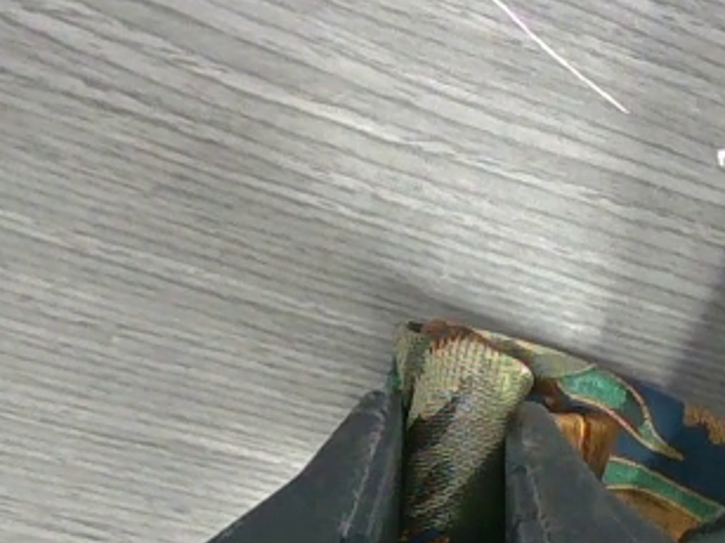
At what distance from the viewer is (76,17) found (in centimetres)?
18.1

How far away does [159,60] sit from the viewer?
0.605ft

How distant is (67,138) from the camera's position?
18.4 cm

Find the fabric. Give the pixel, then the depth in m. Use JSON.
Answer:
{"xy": [456, 409], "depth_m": 0.131}

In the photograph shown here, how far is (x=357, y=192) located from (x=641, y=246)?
5.9cm

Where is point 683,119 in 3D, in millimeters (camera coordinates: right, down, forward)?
(65, -31, 200)

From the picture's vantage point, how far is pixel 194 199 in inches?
7.44

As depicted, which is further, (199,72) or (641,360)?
(641,360)

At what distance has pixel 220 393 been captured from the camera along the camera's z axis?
0.20m

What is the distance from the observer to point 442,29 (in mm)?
191

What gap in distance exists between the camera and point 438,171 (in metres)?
0.20

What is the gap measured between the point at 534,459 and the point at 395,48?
100 millimetres

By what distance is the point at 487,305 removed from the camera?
0.20 meters

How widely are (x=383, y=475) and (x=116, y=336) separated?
9.3 centimetres

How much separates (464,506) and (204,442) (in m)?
0.08

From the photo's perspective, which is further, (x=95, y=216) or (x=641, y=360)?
(x=641, y=360)

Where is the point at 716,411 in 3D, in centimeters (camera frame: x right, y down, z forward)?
(7.6, 3.0, 21.1)
